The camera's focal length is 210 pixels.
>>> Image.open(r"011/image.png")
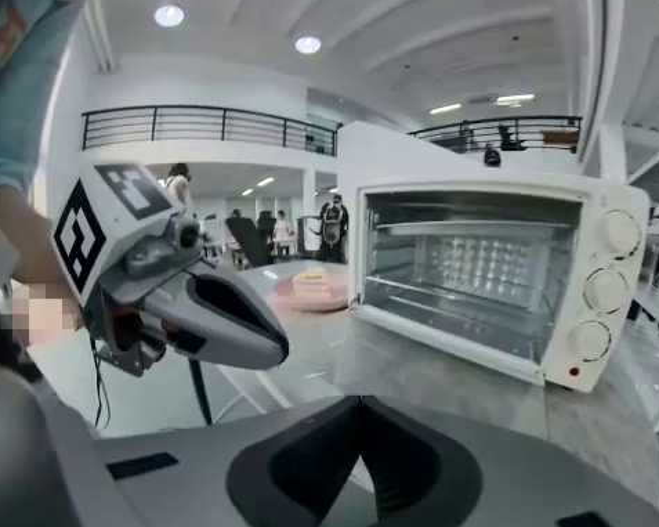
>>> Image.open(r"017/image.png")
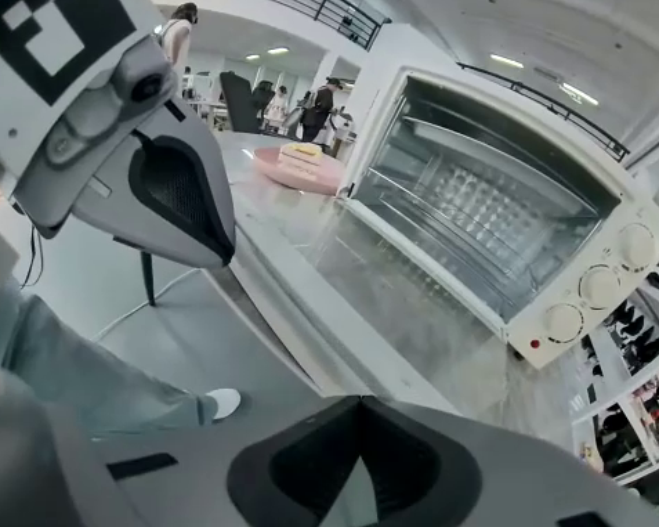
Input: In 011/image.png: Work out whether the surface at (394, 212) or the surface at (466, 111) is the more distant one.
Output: surface at (466, 111)
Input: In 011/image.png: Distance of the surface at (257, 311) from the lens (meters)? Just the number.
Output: 0.174
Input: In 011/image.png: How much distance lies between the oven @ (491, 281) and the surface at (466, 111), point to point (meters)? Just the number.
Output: 8.391
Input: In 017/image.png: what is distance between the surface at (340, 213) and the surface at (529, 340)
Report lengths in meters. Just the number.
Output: 0.341
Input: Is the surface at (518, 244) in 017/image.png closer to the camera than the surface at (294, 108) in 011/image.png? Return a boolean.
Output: True
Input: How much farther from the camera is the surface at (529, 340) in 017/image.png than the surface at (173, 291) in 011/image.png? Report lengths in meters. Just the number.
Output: 0.040
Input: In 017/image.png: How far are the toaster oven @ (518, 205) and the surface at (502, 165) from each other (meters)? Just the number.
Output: 0.199
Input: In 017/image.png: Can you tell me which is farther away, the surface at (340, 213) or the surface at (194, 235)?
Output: surface at (340, 213)
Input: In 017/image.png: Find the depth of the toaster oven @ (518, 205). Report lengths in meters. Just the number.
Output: 0.325
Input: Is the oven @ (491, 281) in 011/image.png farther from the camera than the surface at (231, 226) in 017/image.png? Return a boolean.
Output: True
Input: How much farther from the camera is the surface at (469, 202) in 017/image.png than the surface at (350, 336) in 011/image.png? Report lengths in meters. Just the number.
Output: 0.060
